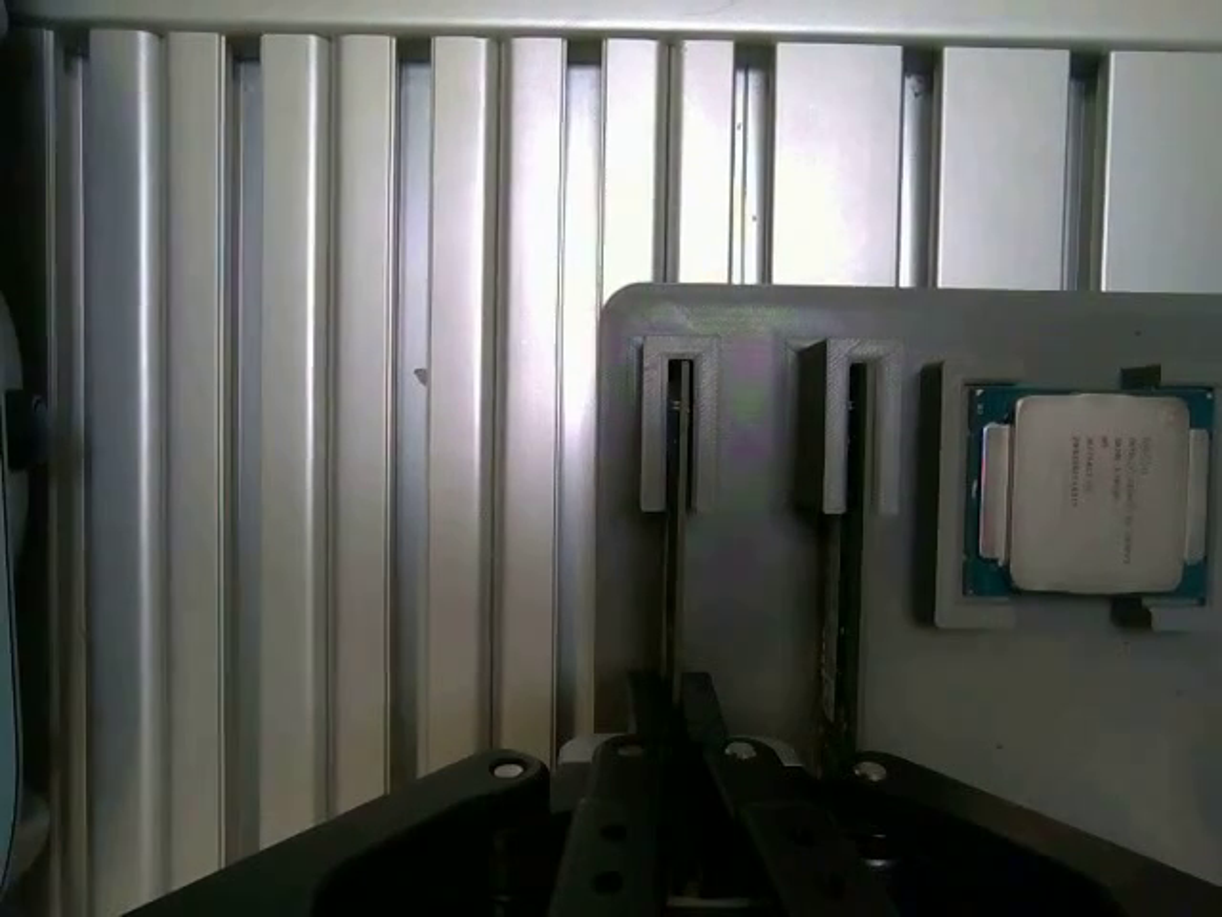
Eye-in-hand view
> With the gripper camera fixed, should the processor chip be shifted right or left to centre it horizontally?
left
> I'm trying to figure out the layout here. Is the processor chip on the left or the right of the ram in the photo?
right
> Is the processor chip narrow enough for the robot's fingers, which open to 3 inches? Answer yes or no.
yes
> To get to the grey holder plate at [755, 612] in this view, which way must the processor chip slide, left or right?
left
